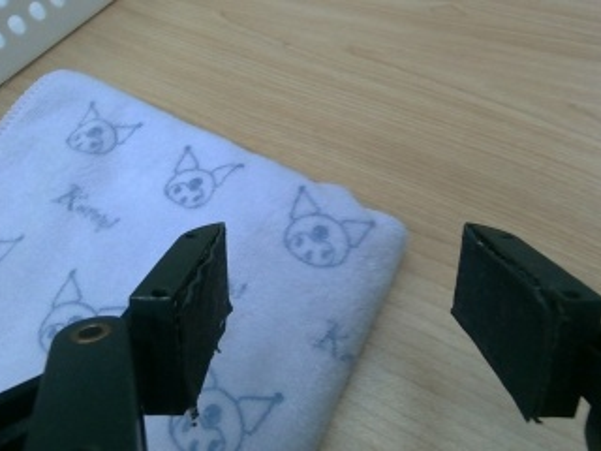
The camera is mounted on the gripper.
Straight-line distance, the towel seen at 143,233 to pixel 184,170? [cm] Estimated: 2.9 centimeters.
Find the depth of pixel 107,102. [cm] Roughly 17.2 centimeters.
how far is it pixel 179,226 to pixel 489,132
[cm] 14.2 centimeters or so.
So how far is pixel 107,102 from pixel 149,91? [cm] 5.5 centimeters or so.
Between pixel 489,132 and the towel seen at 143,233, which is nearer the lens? Should be the towel seen at 143,233.
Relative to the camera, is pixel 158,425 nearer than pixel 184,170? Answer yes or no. yes
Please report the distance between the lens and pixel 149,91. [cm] Maybe 22.2 centimeters.
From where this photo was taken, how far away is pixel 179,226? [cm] 13.8 centimeters from the camera.
